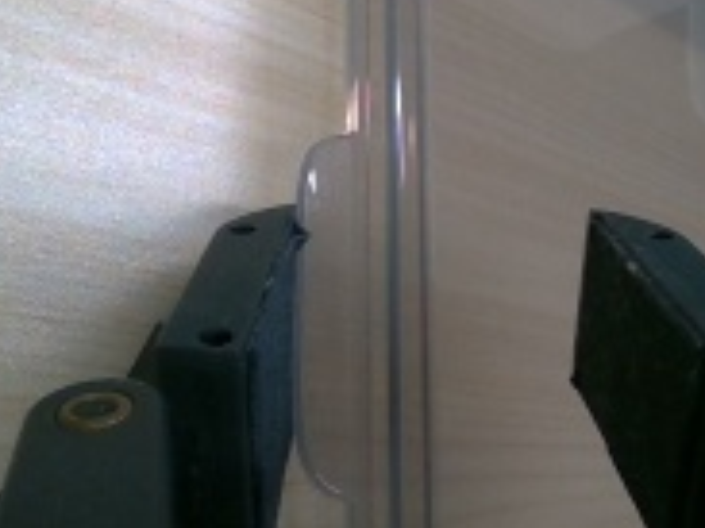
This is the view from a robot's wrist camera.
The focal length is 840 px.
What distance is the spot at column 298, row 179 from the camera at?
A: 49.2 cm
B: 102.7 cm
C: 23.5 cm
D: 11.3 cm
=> D
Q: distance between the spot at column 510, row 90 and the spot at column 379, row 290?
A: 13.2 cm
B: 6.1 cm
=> B
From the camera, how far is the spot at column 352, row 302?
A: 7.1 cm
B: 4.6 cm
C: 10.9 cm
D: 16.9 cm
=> C
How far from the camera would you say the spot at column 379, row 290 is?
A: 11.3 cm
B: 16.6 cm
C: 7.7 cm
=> A
